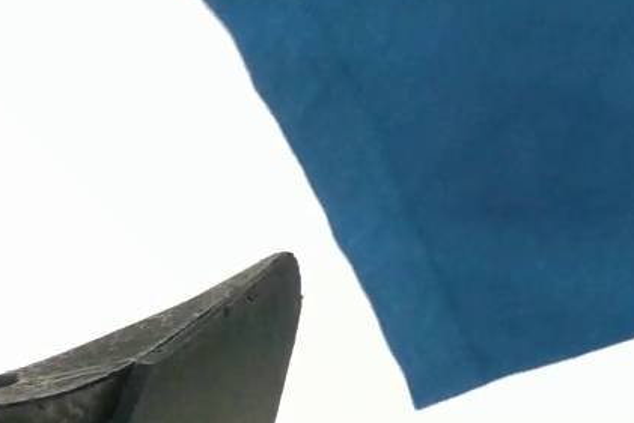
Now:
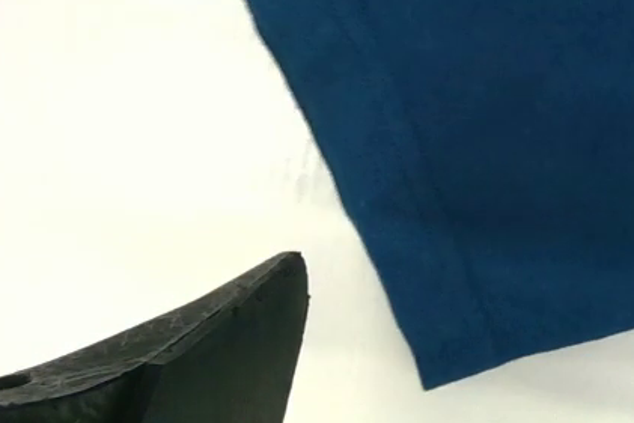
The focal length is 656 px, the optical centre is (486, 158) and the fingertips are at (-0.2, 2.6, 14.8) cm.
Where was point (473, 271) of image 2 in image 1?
[455, 296]
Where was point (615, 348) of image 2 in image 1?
[589, 368]
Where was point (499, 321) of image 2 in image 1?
[479, 344]
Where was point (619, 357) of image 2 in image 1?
[593, 377]
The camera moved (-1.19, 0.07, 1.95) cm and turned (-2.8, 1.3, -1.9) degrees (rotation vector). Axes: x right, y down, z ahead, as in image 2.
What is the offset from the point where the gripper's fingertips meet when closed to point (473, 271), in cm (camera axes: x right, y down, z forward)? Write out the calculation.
In image 1: (455, 296)
Lens distortion: small
Corrected for the turn = (455, 296) rotated by (2.8, -1.3, 1.9) degrees = (436, 262)
Shift in x = 436 − 473 = -37 px
Pixels from centre = 436 − 486 = -50 px
Depth = (focal length × move right − pixels from centre × move ahead) ÷ shift = (656 × (-1.19) − (-50) × 1.95) ÷ (-37) = (-780.64 − (-97.5)) ÷ (-37) = -683.14 ÷ (-37) = 18.5 cm
Right of the camera = (x − centre x) × depth ÷ focal length = (473 − 486) × 18.5 ÷ 656 = -0.4 cm
Down from the camera = (y − centre y) × depth ÷ focal length = (271 − 158) × 18.5 ÷ 656 = 3.2 cm
Offset = (right, down, depth) − fingertips = (-0.4, 3.2, 18.5) − (-0.2, 2.6, 14.8) = (-0.2, 0.6, 3.7) cm
Between the fingers? no
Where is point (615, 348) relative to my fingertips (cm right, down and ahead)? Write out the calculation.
In image 1: (589, 368)
Lens distortion: small
Corrected for the turn = (589, 368) rotated by (2.8, -1.3, 1.9) degrees = (566, 336)
Shift in x = 566 − 615 = -49 px
Pixels from centre = 566 − 486 = 80 px
Depth = (focal length × move right − pixels from centre × move ahead) ÷ shift = (656 × (-1.19) − 80 × 1.95) ÷ (-49) = (-780.64 − 156) ÷ (-49) = -936.64 ÷ (-49) = 19.1 cm
Right of the camera = (x − centre x) × depth ÷ focal length = (615 − 486) × 19.1 ÷ 656 = 3.8 cm
Down from the camera = (y − centre y) × depth ÷ focal length = (348 − 158) × 19.1 ÷ 656 = 5.5 cm
Offset = (right, down, depth) − fingertips = (3.8, 5.5, 19.1) − (-0.2, 2.6, 14.8) = (4.0, 2.9, 4.3) cm
Between the fingers? no
